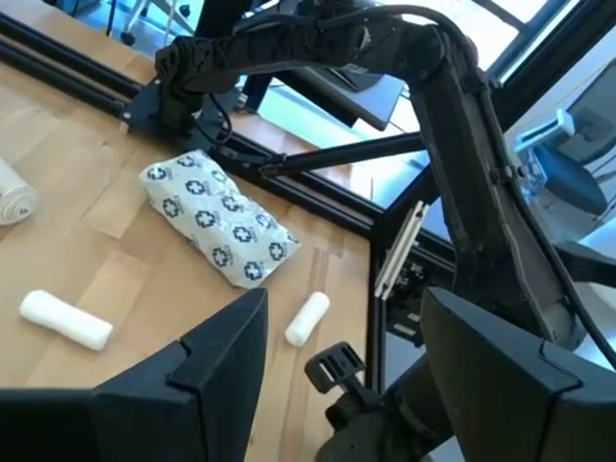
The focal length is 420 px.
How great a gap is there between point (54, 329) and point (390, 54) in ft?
1.198

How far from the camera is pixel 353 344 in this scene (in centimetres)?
53.4

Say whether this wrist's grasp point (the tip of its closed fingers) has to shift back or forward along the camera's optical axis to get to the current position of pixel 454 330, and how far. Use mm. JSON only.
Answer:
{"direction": "back", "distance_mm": 25}

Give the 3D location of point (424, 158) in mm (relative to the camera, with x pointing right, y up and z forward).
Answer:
(168, 105, 608)

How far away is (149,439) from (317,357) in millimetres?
353

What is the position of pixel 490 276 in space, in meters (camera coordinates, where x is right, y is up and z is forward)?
(0.113, -0.028, 0.258)

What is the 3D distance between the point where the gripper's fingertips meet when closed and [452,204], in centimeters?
19.1

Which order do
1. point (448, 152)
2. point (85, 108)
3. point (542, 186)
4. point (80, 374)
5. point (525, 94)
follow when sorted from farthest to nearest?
1. point (542, 186)
2. point (85, 108)
3. point (525, 94)
4. point (80, 374)
5. point (448, 152)

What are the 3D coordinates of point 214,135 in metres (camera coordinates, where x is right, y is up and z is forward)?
(-0.139, 0.142, 0.615)

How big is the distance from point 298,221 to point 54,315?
351mm

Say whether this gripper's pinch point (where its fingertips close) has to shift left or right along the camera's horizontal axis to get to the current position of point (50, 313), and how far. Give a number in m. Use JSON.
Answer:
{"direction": "left", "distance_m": 0.239}

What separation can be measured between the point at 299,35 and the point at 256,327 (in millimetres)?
328

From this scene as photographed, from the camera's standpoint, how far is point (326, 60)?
0.334m

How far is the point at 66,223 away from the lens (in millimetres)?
446

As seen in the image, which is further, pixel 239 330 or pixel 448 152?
pixel 448 152

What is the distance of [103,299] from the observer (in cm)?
41.6

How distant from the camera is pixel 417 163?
630mm

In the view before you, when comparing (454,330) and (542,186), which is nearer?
(454,330)

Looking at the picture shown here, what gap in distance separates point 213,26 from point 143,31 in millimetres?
1690

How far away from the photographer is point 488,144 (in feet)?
0.908

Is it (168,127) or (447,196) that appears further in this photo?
(168,127)

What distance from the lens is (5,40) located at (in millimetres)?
560

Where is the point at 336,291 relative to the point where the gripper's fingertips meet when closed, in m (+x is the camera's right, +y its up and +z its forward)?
(0.031, -0.064, 0.467)

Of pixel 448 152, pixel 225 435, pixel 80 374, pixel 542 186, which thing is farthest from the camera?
pixel 542 186

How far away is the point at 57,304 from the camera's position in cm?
37.1

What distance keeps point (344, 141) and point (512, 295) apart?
25.22 inches

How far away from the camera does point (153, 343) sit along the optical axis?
41.3 centimetres
